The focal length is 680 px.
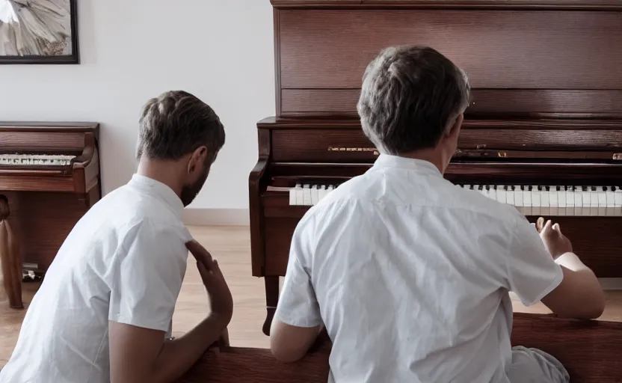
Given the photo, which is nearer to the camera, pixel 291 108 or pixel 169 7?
pixel 291 108

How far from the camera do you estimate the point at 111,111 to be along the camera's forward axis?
4.62 meters

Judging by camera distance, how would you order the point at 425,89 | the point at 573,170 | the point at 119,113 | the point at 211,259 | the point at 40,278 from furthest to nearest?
the point at 119,113 > the point at 40,278 > the point at 573,170 > the point at 211,259 > the point at 425,89

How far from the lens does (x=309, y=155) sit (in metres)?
3.06

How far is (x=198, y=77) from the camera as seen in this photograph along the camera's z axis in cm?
461

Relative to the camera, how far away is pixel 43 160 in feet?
12.3

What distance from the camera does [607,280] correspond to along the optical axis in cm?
356

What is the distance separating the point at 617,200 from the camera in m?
2.83

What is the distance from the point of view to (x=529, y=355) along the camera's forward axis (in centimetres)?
134

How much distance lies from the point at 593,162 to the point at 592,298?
183cm

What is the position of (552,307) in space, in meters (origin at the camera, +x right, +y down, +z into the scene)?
(0.45, 0.22, 1.28)

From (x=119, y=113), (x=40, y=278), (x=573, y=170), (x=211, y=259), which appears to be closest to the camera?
(x=211, y=259)

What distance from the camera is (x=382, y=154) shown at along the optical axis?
1.23 metres

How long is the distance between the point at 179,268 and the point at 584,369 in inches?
33.0

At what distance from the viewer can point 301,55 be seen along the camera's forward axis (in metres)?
3.26

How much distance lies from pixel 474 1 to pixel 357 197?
2283 mm

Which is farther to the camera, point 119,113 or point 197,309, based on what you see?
point 119,113

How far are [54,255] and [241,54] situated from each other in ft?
5.78

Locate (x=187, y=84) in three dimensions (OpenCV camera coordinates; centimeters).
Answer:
(-84, -72, 463)

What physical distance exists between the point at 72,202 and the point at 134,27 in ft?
4.47

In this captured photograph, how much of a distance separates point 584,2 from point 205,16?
243 centimetres

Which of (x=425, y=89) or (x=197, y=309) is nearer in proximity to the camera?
(x=425, y=89)

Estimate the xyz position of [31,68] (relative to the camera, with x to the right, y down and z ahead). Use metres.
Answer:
(-1.86, -0.82, 4.55)
